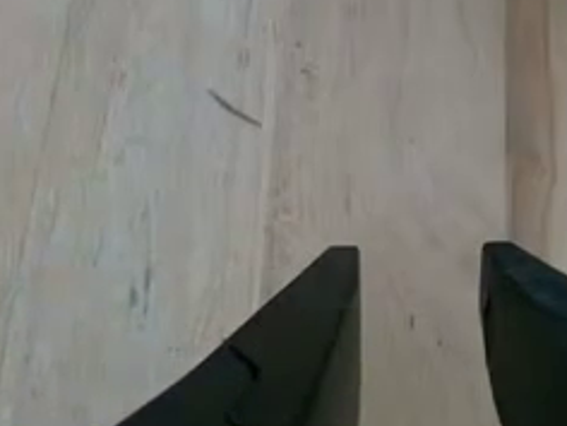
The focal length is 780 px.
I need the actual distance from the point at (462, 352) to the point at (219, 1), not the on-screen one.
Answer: 87 mm
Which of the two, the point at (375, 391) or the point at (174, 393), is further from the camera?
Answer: the point at (375, 391)
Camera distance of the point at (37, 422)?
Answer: 146 mm
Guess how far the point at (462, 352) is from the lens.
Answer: 143 mm
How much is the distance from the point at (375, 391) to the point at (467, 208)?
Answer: 38 mm
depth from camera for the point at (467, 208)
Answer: 149 mm
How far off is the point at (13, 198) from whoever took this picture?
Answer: 156 mm
